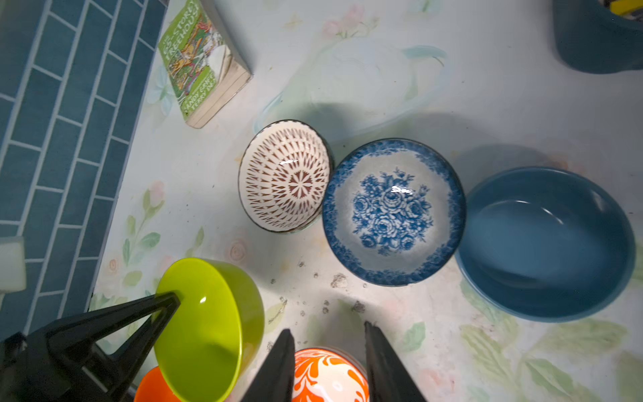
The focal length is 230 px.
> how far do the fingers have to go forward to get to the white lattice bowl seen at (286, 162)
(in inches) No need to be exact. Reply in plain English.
Along the gripper's pointing direction, the white lattice bowl seen at (286, 162) lies ahead of the fingertips by 9 in.
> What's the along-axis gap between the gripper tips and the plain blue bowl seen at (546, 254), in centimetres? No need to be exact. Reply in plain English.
In the gripper's forward direction, the gap from the tips to the plain blue bowl seen at (546, 254) measures 10 cm.
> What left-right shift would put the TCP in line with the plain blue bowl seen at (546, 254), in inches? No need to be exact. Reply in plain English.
The left/right displacement of the plain blue bowl seen at (546, 254) relative to the tool tip is 8 in to the right.
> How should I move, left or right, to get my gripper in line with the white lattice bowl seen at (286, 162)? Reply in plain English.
To center on the white lattice bowl seen at (286, 162), the arm must translate left.
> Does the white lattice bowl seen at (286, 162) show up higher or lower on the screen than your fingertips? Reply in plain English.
In the 2D image, the white lattice bowl seen at (286, 162) appears higher than the fingertips.
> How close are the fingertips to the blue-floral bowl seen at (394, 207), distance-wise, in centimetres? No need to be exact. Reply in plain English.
The blue-floral bowl seen at (394, 207) is located 16 cm from the end effector's fingertips.
